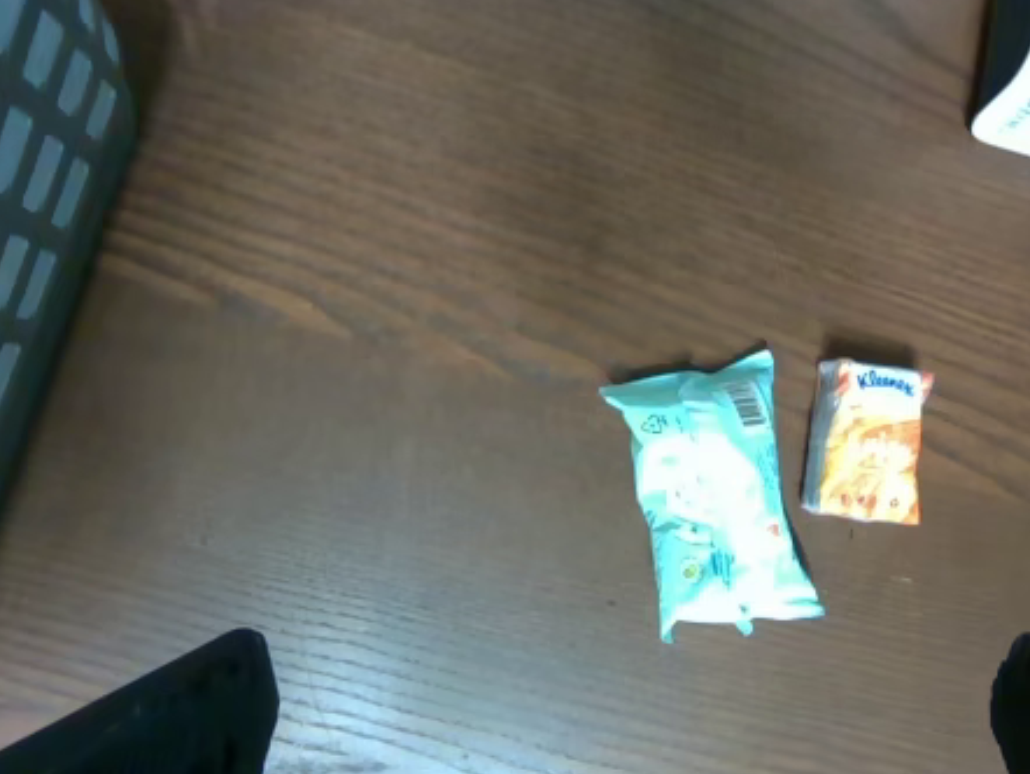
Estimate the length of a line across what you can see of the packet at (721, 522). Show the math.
Actual span ~ 12.2 cm
Endpoints: (686, 371), (747, 632)
Apparent span = sqrt((747 - 686)**2 + (632 - 371)**2) = 268 px
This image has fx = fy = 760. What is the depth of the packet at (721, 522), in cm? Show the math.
Distance = focal length * actual span / apparent span = 760 * 12.2 / 268 = 34.6 cm
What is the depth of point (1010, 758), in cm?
9.3
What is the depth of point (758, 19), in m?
0.385
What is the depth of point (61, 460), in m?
0.320
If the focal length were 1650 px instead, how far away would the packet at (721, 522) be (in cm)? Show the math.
Distance = focal length * actual span / apparent span = 1650 * 12.2 / 268 = 75.1 cm
